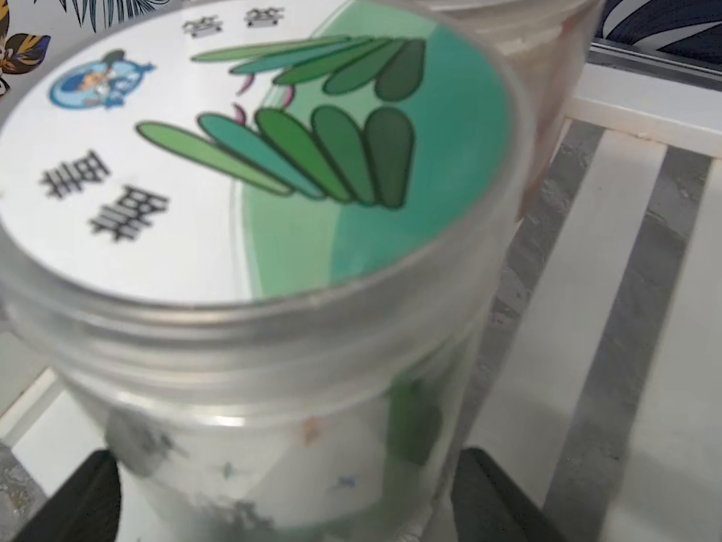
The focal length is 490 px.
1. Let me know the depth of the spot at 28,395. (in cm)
12.7 centimetres
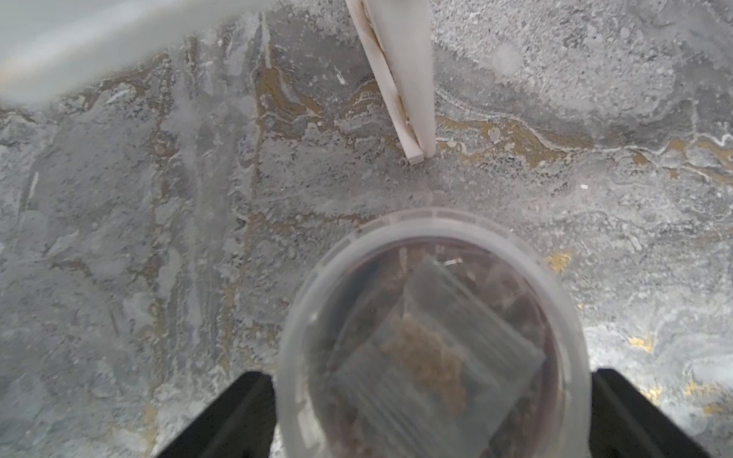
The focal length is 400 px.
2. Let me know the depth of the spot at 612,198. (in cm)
13.7 centimetres
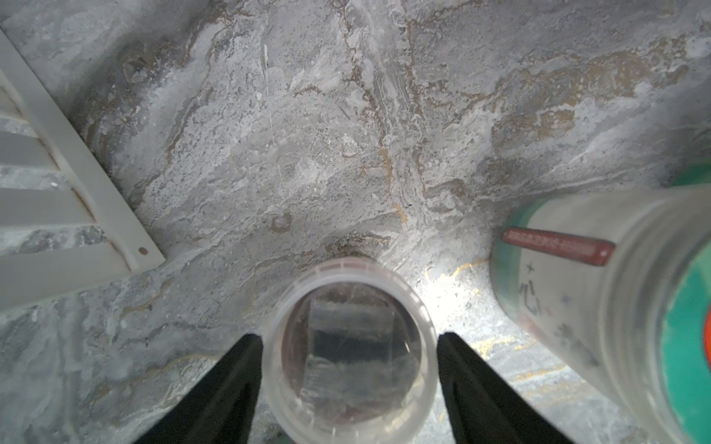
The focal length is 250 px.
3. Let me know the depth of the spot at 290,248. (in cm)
15.9 centimetres
